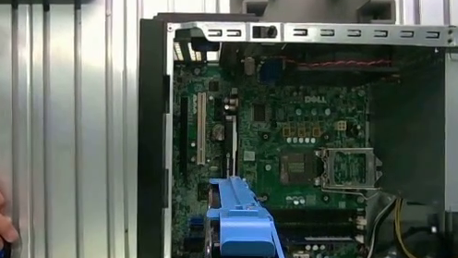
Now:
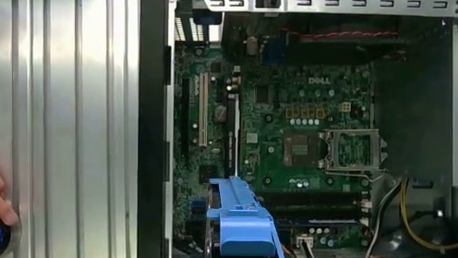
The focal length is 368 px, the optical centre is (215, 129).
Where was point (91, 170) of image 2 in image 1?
[91, 187]
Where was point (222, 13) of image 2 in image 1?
[220, 43]
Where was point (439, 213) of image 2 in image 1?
[433, 229]
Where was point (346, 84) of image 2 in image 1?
[342, 103]
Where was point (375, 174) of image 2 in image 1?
[370, 192]
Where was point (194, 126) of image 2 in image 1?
[192, 144]
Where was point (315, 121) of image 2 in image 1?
[311, 140]
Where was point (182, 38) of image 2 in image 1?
[180, 58]
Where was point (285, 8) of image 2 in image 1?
[282, 38]
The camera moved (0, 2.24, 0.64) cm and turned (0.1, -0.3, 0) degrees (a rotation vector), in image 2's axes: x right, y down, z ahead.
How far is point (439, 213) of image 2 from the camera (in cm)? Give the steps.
In image 1: (433, 229)
Lens distortion: small
With the camera's turn undone = (433, 229) rotated by (-0.1, 0.3, 0) degrees = (436, 230)
Parallax in y = 230 - 213 = 17 px
Pixels from centre = 230 - 129 = 101 px
Depth = (focal length · move down - pixels from centre · move ahead) / parallax = (368 · 2.24 - 101 · 0.64) / 17 = (824.32 - 64.64) / 17 = 759.68 / 17 = 44.7 cm
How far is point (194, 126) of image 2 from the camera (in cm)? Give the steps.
In image 1: (192, 144)
Lens distortion: small
With the camera's turn undone = (192, 144) rotated by (-0.1, 0.3, 0) degrees = (194, 145)
Parallax in y = 145 - 126 = 19 px
Pixels from centre = 145 - 129 = 16 px
Depth = (focal length · move down - pixels from centre · move ahead) / parallax = (368 · 2.24 - 16 · 0.64) / 19 = (824.32 - 10.24) / 19 = 814.08 / 19 = 42.8 cm
